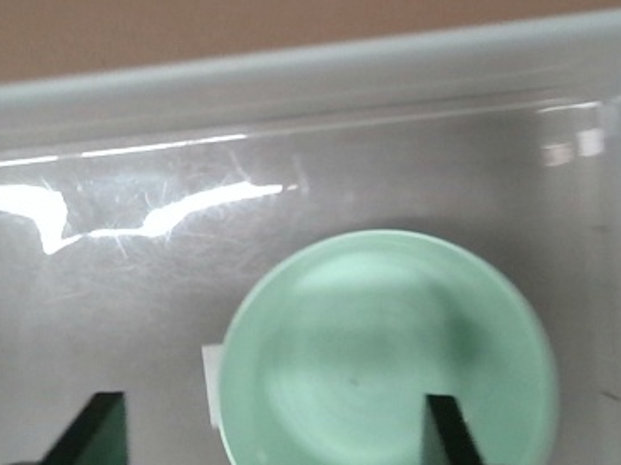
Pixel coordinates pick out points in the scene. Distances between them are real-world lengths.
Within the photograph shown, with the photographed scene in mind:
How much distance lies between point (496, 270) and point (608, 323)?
5.2cm

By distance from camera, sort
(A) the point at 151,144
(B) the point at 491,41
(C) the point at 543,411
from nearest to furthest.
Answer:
(B) the point at 491,41 < (C) the point at 543,411 < (A) the point at 151,144

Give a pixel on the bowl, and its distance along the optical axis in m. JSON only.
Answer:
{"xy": [385, 388], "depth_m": 0.284}

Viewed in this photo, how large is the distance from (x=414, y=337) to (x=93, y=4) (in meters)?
0.194

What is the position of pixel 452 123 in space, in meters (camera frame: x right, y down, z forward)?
(0.059, -0.045, 0.271)

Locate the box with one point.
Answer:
(276, 105)

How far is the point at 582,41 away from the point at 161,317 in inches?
7.62

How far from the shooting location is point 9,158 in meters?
0.277

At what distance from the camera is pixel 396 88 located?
0.830 feet

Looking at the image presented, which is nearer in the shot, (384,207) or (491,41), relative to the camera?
(491,41)

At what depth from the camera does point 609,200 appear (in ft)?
0.890

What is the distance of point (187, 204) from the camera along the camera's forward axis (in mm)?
278

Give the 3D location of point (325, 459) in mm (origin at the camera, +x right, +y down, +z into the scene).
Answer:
(7, 96, 288)

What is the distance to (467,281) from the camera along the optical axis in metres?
0.278

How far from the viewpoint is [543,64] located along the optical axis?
219mm

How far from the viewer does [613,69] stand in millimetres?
240

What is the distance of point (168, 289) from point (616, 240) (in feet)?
0.615

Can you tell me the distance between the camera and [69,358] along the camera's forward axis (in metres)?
0.286

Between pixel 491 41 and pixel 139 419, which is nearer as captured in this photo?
pixel 491 41
